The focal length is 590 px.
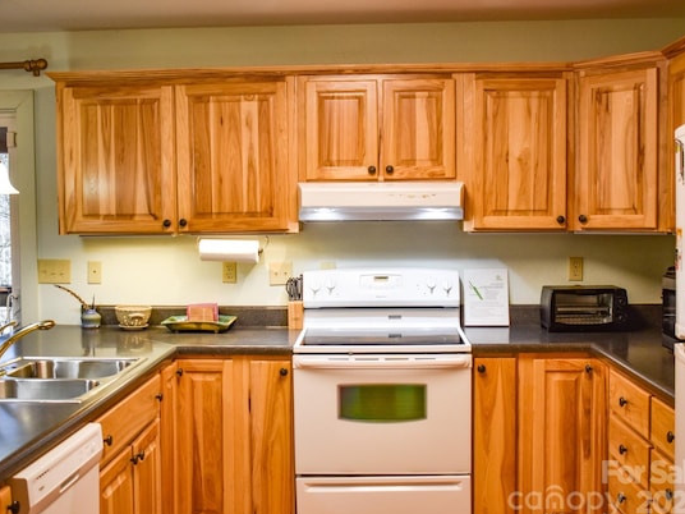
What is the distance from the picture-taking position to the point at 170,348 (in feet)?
7.84

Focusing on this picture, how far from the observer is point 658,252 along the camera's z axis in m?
2.95

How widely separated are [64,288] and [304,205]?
1381mm

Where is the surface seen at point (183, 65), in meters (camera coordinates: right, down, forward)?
(-0.79, -0.95, 2.94)

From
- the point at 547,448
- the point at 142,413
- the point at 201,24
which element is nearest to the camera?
the point at 142,413

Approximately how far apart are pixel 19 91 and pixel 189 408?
1.85 m

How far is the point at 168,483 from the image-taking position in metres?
2.34

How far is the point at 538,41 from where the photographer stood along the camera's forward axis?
2.92m

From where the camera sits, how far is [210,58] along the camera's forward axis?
2.95 m

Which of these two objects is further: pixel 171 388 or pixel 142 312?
pixel 142 312

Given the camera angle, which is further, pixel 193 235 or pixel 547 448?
pixel 193 235

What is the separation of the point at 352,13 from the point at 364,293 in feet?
4.31

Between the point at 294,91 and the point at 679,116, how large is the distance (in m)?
1.58

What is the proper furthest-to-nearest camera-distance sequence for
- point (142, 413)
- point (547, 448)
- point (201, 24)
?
1. point (201, 24)
2. point (547, 448)
3. point (142, 413)

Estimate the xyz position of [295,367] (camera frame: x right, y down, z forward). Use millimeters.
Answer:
(-190, 448, 2389)

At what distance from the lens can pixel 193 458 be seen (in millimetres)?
2449

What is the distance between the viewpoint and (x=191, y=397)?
245 cm

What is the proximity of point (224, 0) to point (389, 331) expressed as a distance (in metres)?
1.65

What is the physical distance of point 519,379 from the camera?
243cm

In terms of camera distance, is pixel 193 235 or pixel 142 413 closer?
pixel 142 413

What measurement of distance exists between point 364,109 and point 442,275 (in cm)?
86

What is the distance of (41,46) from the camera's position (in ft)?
9.74

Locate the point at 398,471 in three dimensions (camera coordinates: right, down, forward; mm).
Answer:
(225, 867, 2398)
